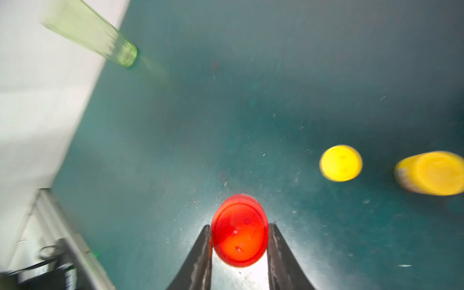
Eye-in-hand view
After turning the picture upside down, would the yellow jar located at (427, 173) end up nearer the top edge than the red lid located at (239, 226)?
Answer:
no
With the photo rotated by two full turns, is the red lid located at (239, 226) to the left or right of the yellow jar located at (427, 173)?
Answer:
left
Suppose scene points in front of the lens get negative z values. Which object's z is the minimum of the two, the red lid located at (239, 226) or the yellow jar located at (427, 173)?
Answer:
the yellow jar
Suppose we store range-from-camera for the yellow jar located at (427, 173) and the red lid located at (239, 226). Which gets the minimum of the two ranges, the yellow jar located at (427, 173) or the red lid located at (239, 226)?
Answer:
the red lid
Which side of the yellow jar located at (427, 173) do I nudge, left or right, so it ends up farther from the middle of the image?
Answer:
left
